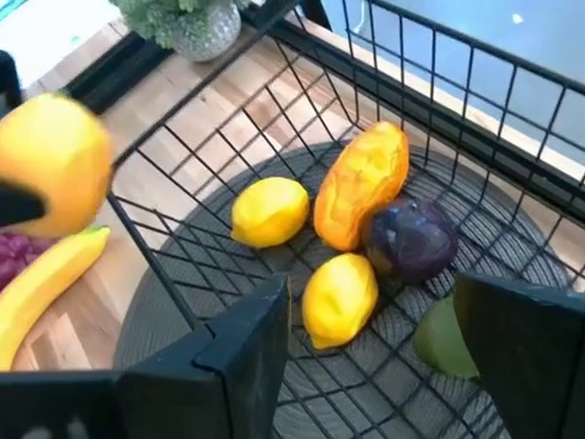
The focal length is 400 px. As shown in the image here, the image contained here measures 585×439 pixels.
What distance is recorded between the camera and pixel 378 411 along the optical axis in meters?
0.268

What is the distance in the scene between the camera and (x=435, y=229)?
25.1cm

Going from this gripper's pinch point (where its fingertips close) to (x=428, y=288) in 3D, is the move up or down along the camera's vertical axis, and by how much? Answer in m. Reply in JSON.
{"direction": "down", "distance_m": 0.033}

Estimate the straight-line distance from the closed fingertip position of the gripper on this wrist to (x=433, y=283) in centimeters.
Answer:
20.3

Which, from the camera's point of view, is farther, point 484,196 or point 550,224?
point 484,196

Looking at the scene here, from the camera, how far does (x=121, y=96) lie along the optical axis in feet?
1.788

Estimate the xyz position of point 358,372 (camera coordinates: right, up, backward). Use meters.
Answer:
(0.049, -0.112, -0.284)

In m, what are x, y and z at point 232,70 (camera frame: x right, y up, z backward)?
(-0.071, 0.181, -0.490)

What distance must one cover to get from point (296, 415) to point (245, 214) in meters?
0.157

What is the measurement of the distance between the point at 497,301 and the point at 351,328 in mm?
193

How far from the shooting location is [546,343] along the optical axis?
63 mm

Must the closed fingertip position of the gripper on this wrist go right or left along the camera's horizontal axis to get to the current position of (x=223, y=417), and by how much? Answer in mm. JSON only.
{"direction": "left", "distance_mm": 33}

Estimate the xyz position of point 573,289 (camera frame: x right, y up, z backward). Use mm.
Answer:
(194, -49, -251)

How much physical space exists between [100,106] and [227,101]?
0.187 metres

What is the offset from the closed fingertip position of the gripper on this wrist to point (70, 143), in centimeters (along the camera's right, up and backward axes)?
(-12.3, 5.3, -8.4)

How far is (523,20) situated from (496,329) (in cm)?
169.4

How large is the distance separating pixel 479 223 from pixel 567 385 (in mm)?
258

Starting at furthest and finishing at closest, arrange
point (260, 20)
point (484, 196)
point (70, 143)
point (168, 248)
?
point (260, 20), point (168, 248), point (484, 196), point (70, 143)

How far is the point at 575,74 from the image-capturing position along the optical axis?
1190 millimetres

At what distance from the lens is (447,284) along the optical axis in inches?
11.21

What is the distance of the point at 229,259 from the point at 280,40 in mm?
277

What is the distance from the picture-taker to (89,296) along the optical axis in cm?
41.1

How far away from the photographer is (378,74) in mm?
376

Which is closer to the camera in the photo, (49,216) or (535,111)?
(49,216)

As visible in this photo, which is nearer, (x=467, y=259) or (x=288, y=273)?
(x=467, y=259)

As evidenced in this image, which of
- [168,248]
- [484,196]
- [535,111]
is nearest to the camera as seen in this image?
[484,196]

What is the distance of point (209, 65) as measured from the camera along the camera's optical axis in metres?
0.510
